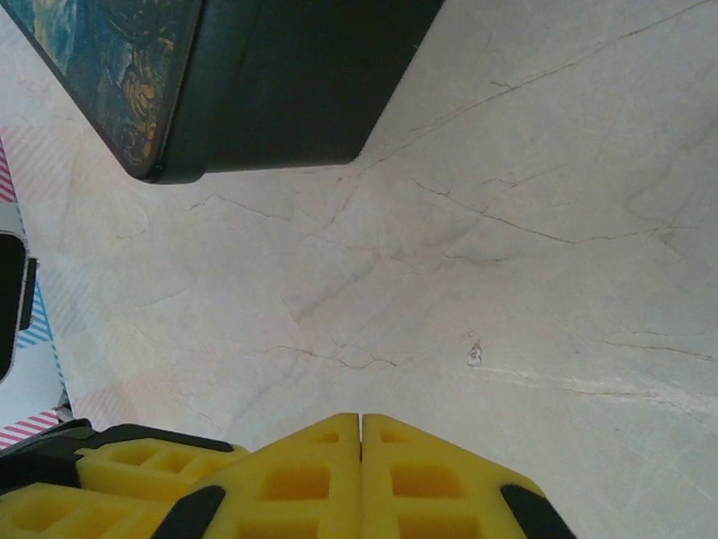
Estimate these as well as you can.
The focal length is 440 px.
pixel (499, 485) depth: 63 millimeters
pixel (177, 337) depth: 308 millimeters
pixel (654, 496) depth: 135 millimeters
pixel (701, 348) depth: 119 millimeters
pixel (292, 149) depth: 144 millimeters
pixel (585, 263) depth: 133 millimeters
